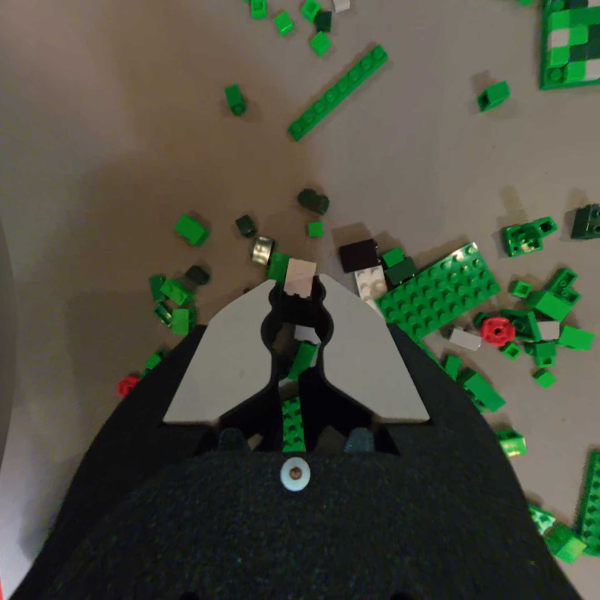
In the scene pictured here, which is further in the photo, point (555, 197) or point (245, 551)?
point (555, 197)

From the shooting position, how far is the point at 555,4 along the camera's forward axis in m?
0.12

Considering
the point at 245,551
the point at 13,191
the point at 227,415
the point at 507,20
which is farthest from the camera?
the point at 13,191

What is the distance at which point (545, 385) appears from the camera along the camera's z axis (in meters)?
0.14

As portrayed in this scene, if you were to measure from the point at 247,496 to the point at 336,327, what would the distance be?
0.06m

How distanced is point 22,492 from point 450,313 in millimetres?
316

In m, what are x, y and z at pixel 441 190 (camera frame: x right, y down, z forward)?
(0.080, -0.062, 0.142)

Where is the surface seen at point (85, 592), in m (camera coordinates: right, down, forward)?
(-0.031, 0.043, 0.037)

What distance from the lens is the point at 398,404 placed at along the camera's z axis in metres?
0.07

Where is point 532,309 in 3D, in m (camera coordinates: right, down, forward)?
(0.133, 0.005, 0.144)

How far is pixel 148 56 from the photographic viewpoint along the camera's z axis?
147mm

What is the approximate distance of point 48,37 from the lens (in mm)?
150

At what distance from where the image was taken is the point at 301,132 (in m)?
0.14

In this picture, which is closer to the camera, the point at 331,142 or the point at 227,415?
the point at 227,415

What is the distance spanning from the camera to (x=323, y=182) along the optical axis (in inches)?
5.79

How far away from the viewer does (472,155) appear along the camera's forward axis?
13.9 cm

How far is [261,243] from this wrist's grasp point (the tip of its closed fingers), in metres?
0.03

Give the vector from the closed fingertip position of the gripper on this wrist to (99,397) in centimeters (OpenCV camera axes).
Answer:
(-13.4, 7.6, 2.7)

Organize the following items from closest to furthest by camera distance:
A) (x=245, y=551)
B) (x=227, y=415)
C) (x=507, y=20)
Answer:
(x=245, y=551) < (x=227, y=415) < (x=507, y=20)

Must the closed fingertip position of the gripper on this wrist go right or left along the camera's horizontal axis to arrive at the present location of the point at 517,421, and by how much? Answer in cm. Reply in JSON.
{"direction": "right", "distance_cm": 13.2}

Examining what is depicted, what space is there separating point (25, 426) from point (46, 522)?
0.07 meters

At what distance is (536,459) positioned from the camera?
0.15 meters

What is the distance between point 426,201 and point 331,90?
80 millimetres

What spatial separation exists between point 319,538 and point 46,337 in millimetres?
216

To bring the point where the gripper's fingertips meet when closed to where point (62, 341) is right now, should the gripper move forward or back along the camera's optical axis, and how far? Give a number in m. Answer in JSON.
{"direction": "forward", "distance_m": 0.025}

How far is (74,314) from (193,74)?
16.6 centimetres

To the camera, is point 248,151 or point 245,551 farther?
point 248,151
